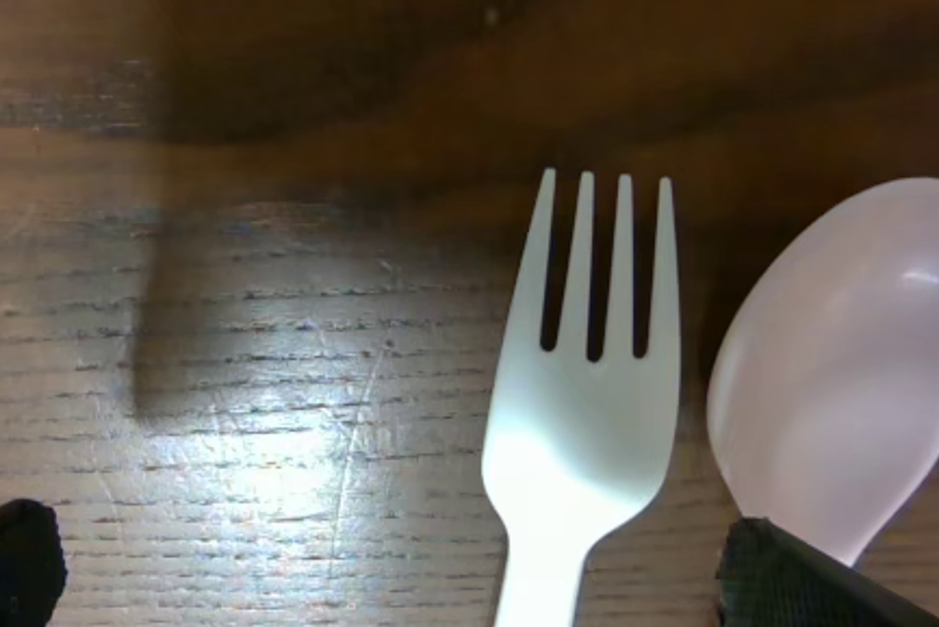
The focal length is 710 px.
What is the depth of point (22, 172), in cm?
10.1
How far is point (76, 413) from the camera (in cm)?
11.4
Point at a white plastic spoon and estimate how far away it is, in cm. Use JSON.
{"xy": [855, 333], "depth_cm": 9.4}
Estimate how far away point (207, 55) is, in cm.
9.4
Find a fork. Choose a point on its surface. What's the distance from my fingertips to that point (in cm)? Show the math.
Where the fingertips would meet: pixel (382, 565), depth ≈ 9.5 cm
Fork: pixel (580, 419), depth ≈ 9.8 cm
Forward = object depth − fingertip depth = 9.8 − 9.5 = 0.3 cm
Right of the fingertips ≈ 2.7 cm
Down from the fingertips ≈ -1.9 cm
Distance = √(forward² + right² + down²) = √(0.3² + 2.7² + (-1.9)²) = 3.3 cm
